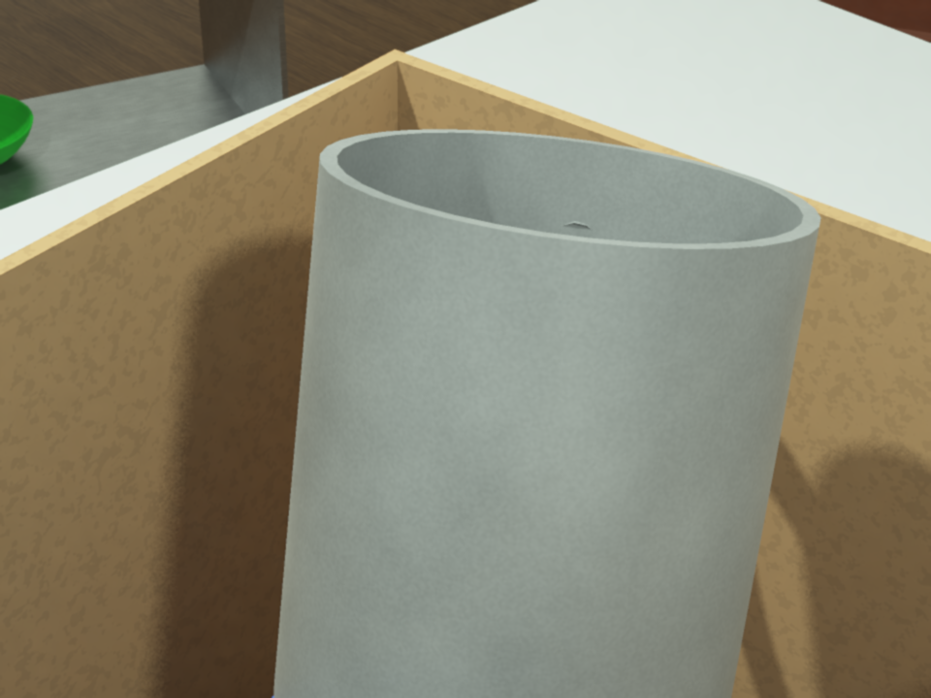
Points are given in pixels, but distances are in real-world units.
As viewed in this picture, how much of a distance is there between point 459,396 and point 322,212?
0.043 metres

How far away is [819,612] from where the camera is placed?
40.7 centimetres

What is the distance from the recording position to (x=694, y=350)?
24.9 cm

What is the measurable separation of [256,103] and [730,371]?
149.9cm

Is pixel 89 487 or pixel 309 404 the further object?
pixel 89 487

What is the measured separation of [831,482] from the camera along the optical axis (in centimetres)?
38.4

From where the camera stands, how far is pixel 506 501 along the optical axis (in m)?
0.252

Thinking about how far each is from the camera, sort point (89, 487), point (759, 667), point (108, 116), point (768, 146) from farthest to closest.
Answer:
point (108, 116) > point (768, 146) > point (759, 667) > point (89, 487)

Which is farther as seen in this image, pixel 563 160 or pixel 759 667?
pixel 759 667

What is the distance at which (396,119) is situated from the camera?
41.7 cm

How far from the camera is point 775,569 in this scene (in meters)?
0.409

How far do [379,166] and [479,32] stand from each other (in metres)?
0.651

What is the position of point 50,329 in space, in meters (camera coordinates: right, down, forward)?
(-0.089, -0.004, 0.342)

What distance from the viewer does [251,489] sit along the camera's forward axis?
16.80 inches

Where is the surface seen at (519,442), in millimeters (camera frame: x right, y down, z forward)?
(8, 15, 249)

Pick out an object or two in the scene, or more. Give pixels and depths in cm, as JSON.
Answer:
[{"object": "mug", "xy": [534, 418], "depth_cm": 24.7}]

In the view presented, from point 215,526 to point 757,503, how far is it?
187 mm

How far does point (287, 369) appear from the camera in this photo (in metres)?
0.419
